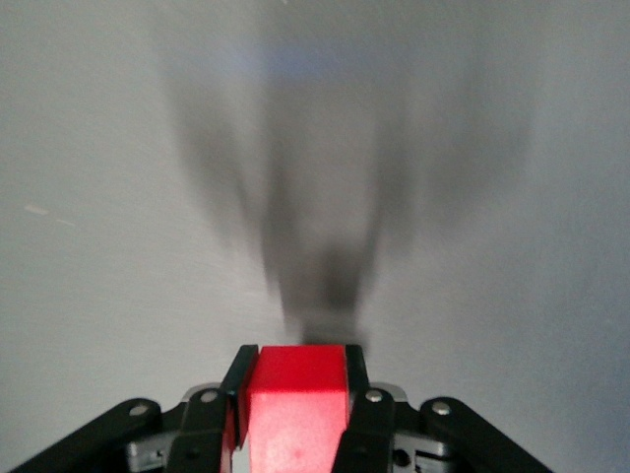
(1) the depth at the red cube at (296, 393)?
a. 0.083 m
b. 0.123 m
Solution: b.
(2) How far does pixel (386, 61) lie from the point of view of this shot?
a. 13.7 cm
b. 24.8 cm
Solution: a.
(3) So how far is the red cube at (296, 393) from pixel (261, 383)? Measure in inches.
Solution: 0.5 in
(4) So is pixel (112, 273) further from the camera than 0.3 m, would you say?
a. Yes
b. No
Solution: b.
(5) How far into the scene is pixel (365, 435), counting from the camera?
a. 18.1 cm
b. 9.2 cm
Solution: b.
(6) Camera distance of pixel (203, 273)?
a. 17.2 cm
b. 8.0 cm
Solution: a.
